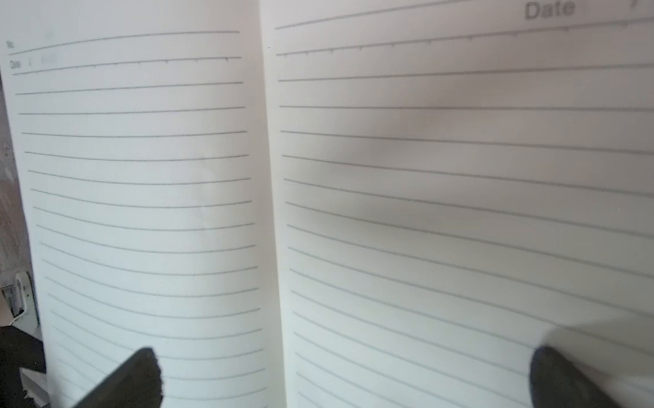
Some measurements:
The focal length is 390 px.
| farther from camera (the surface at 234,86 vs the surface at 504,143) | the surface at 234,86 |
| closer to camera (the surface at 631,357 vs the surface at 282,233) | the surface at 631,357 |
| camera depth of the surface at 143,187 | 15 centimeters |
